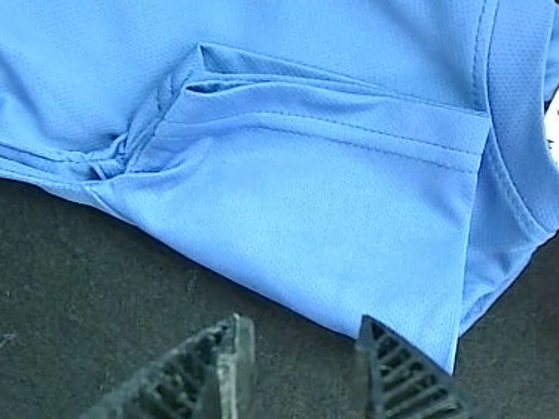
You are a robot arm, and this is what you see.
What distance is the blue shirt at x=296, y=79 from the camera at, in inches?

9.0in

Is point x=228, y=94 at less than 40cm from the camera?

Yes

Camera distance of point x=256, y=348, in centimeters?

25.4cm

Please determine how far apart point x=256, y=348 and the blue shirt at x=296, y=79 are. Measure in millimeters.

101mm

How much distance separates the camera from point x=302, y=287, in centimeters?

23.6cm

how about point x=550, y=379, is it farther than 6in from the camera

Yes

